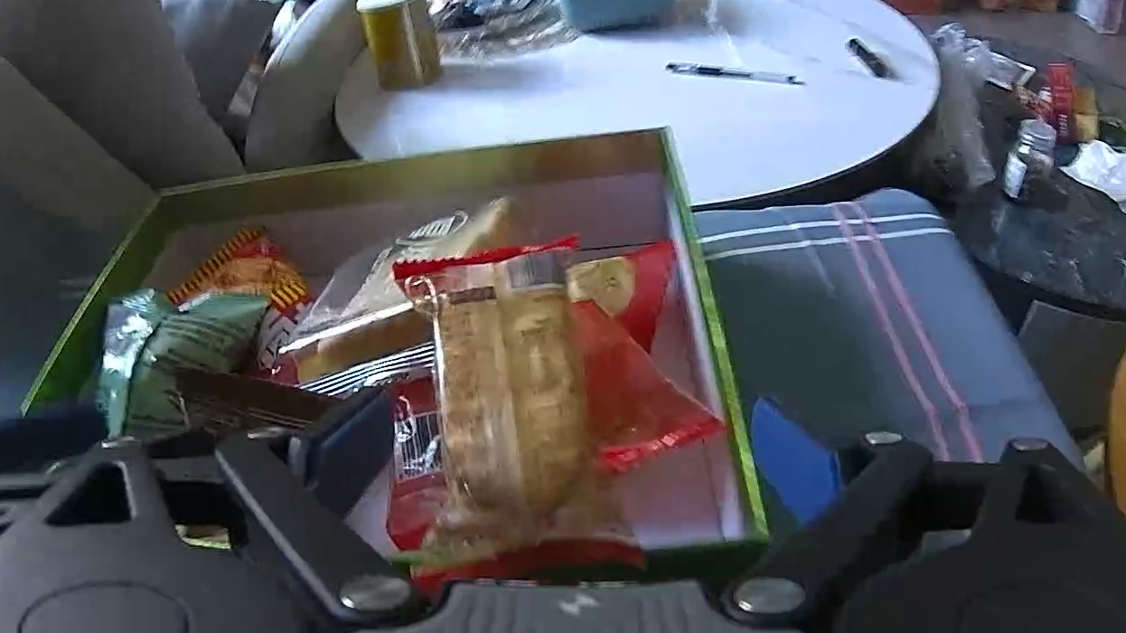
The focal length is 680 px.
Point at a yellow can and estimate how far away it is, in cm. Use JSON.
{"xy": [399, 36], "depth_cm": 72.2}
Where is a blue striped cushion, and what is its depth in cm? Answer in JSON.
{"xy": [865, 298], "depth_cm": 28.0}
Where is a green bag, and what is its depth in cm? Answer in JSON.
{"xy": [160, 353], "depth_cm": 21.7}
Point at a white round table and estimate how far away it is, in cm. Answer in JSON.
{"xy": [747, 118], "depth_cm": 60.9}
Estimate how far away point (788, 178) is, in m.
0.523
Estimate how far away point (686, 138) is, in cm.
58.6
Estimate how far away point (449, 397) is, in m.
0.160
